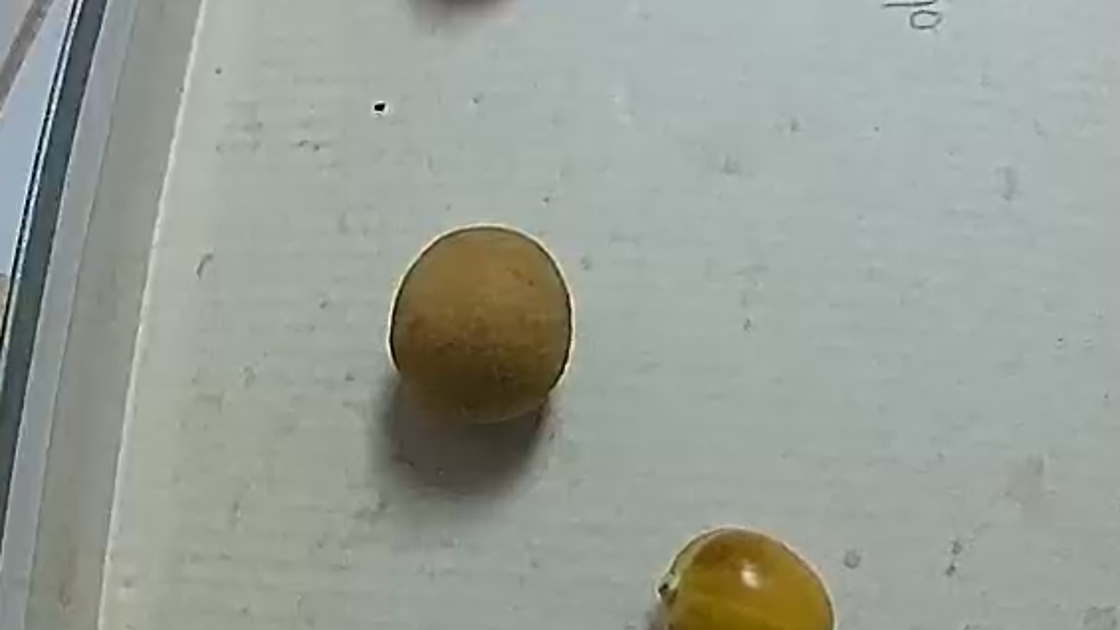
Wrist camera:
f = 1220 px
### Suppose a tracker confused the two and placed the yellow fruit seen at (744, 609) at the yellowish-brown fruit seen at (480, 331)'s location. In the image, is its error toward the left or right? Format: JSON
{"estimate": "left"}

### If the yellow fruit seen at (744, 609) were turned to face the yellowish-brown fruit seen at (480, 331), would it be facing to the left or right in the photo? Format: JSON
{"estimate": "left"}

